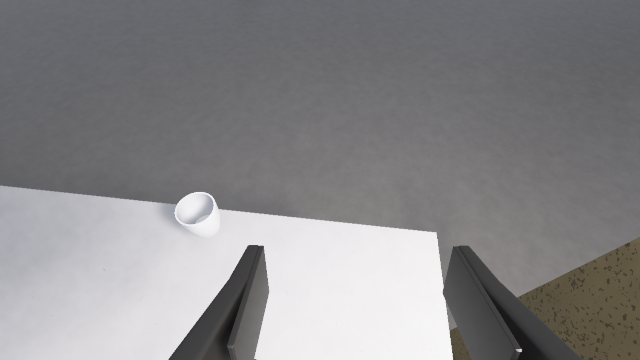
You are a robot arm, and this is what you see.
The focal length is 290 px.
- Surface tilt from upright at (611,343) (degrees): 0
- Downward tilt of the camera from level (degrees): 54
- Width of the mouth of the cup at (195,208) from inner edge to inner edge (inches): 2.0
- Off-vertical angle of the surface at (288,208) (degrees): 90
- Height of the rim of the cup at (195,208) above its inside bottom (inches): 2.0
